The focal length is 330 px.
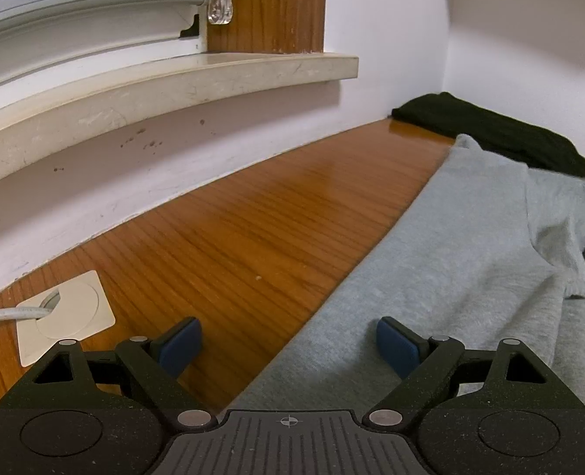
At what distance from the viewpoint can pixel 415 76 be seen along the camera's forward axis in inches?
22.69

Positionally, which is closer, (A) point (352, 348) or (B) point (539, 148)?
(A) point (352, 348)

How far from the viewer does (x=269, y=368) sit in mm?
134

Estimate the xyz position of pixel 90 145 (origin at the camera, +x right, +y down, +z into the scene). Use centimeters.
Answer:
(-14.3, -6.6, 19.3)

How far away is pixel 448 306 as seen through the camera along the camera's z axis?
0.165 metres

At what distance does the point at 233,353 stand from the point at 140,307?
0.064m

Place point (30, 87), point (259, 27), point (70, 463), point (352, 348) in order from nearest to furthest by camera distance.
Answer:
point (70, 463), point (352, 348), point (30, 87), point (259, 27)

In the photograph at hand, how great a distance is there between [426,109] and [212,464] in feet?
2.048

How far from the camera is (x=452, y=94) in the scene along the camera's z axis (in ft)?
2.424

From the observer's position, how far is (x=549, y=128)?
603 millimetres

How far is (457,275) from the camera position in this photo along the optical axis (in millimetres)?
185

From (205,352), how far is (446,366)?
0.115 meters

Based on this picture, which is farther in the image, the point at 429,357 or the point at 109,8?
the point at 109,8

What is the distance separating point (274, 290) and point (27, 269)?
18.4 cm

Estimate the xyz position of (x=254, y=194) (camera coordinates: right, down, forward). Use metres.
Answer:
(-0.033, -0.037, 0.280)

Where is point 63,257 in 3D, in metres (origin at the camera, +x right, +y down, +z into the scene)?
(-0.169, 0.014, 0.200)

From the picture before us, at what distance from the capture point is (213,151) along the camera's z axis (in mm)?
287

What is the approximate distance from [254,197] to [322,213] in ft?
0.199

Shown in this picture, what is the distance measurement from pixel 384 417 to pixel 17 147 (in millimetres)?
195

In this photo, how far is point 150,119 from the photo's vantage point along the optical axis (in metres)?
0.225

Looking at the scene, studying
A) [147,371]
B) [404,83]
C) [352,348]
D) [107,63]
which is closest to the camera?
[147,371]

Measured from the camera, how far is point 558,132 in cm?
59.1

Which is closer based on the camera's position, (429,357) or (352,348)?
(429,357)
